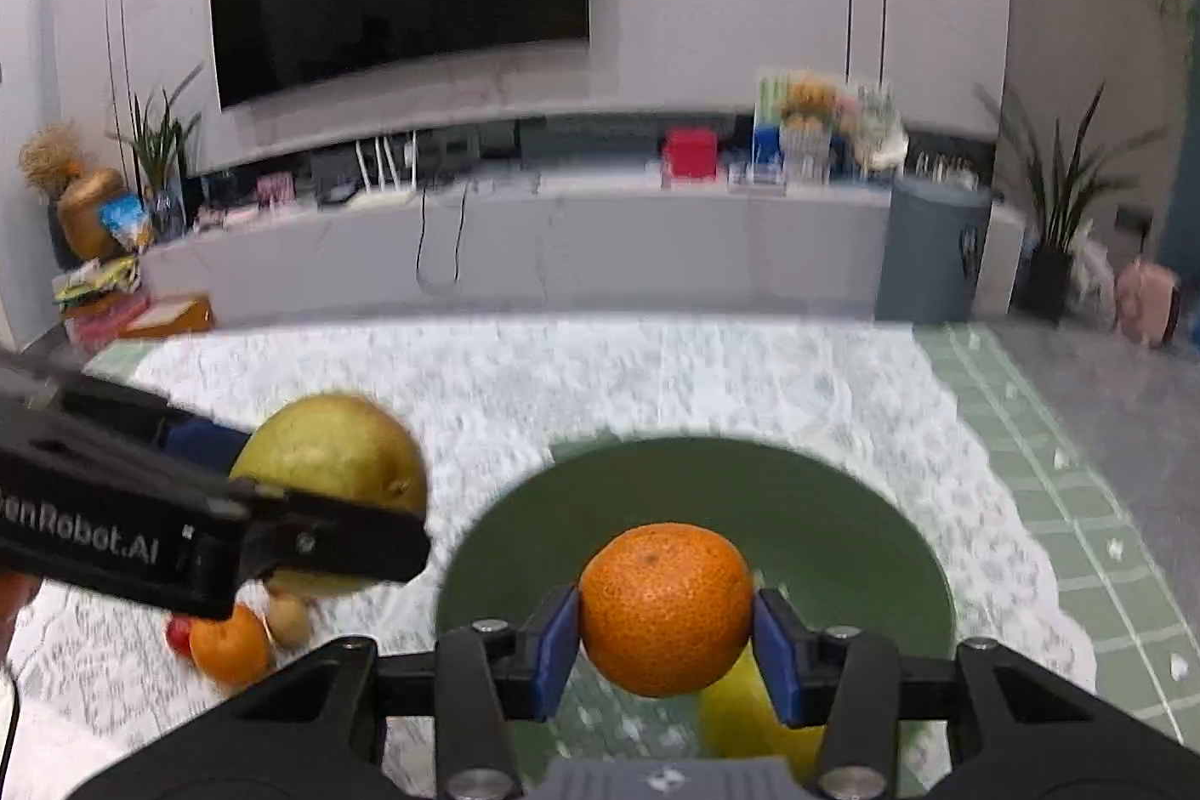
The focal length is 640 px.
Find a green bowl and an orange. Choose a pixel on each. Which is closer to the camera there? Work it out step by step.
Green bowl: pixel (816, 536), depth ≈ 30.4 cm
Orange: pixel (666, 593), depth ≈ 13.4 cm
Comparison: 13.4 < 30.4
Closer to the camera: orange
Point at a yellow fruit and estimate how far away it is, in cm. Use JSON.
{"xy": [330, 444], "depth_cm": 14.9}
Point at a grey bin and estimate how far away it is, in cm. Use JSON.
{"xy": [940, 225], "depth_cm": 129.8}
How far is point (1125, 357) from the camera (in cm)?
153.0
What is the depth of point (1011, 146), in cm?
157.9
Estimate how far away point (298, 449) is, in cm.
14.7
